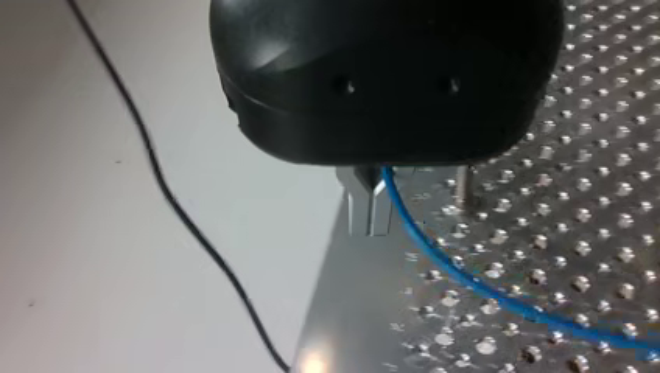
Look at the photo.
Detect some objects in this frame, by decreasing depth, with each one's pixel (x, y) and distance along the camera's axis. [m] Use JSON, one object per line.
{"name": "perforated metal plate", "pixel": [565, 223], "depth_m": 0.253}
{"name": "metal pin", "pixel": [464, 179], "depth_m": 0.251}

